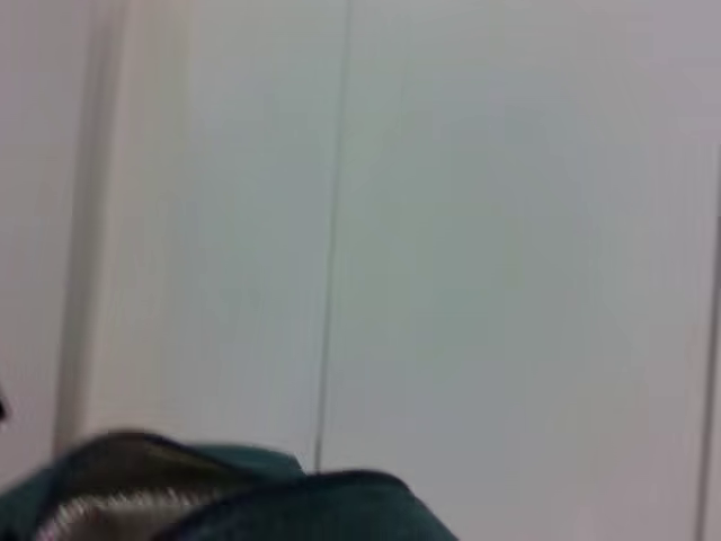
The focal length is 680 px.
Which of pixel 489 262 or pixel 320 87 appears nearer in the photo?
pixel 489 262

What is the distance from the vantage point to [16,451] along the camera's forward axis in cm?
135.4

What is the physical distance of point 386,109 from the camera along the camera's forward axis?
1.934 feet

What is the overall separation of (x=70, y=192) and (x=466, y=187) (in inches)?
42.55

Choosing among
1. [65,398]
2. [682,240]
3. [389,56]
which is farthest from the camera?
[65,398]

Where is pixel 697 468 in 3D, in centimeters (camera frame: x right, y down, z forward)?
(18.0, 10.7, 37.7)

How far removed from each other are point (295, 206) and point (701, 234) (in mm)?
416

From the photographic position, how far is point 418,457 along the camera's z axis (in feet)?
1.725

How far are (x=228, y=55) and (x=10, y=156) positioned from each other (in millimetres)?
673

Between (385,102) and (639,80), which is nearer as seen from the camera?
(639,80)

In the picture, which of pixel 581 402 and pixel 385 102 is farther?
pixel 385 102

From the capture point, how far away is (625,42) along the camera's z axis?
16.22 inches

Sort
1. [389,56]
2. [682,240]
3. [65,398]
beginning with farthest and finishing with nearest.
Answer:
[65,398] > [389,56] > [682,240]

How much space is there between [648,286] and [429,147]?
0.212 m

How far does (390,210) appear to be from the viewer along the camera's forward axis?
0.574m

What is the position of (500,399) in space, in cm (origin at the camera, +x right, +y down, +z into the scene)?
(9.1, 8.8, 47.1)

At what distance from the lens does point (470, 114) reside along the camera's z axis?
0.510m

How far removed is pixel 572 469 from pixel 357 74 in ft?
1.283

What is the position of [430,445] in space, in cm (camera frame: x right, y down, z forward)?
(4.7, 13.1, 51.6)

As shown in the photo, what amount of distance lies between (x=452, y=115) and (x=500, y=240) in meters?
0.113

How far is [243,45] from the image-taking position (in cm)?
81.8

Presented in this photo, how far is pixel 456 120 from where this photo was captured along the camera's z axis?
521 mm

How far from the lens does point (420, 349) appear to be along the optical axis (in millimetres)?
532
